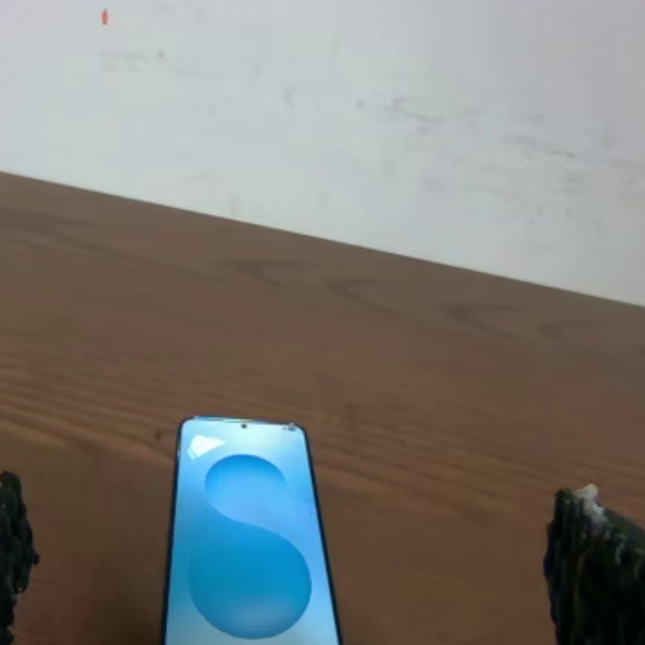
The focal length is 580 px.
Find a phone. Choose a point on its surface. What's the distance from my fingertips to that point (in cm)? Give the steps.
Where the fingertips would meet: at (289, 529), depth ≈ 9.5 cm
Phone: at (248, 567), depth ≈ 26.6 cm
Forward = object depth - fingertip depth = 26.6 - 9.5 = 17.1 cm
Right of the fingertips ≈ -2.1 cm
Down from the fingertips ≈ 7.8 cm
Distance = √(forward² + right² + down²) = √(17.1² + (-2.1)² + 7.8²) = 18.9 cm
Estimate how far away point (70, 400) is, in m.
0.343
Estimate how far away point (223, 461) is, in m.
0.315
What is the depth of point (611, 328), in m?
0.581
